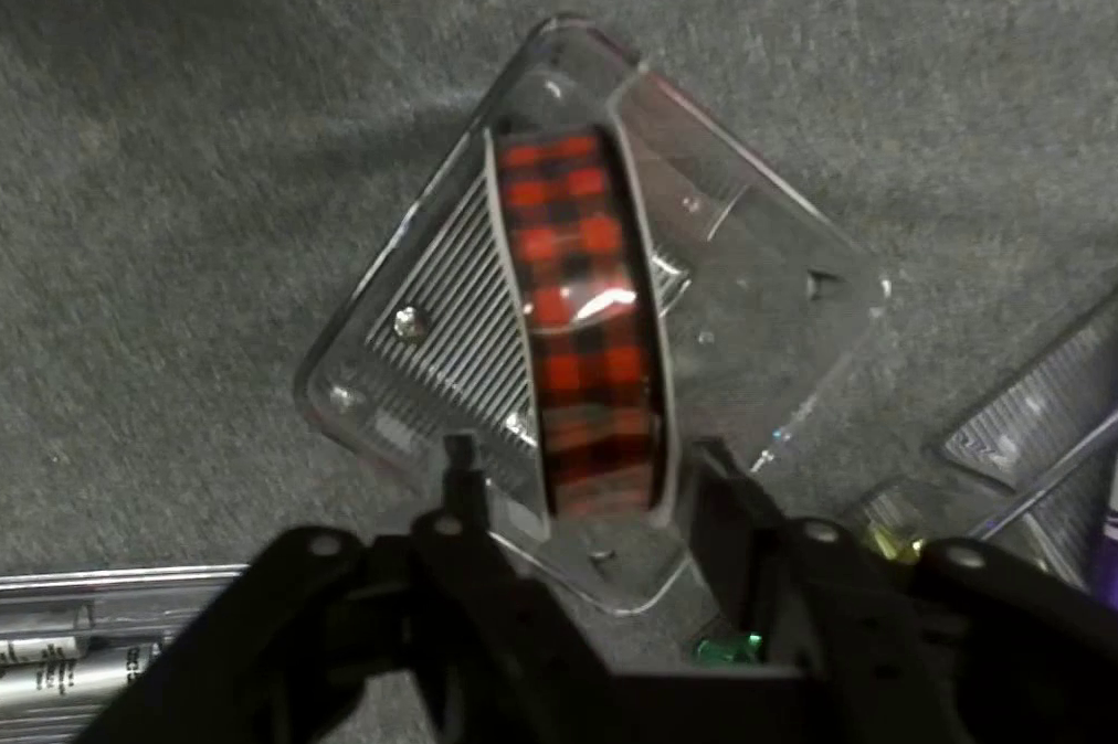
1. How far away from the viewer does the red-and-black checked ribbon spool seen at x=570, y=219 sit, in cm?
approximately 15.1 cm
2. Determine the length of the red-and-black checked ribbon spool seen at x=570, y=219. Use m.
approximately 0.079 m
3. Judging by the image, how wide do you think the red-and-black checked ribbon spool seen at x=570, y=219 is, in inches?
approximately 0.9 in
